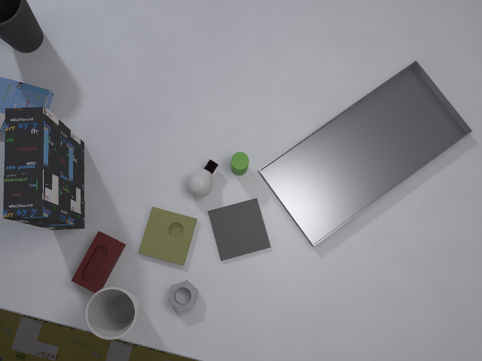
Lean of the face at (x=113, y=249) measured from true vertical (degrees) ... 90
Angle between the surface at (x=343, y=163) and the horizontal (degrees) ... 0
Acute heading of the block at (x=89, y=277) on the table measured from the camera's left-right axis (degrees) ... 63
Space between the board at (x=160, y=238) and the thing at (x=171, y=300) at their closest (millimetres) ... 22
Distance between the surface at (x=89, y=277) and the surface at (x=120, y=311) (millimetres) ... 67
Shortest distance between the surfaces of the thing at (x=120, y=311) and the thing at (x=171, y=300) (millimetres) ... 40
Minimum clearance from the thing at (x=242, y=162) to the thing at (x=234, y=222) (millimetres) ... 40
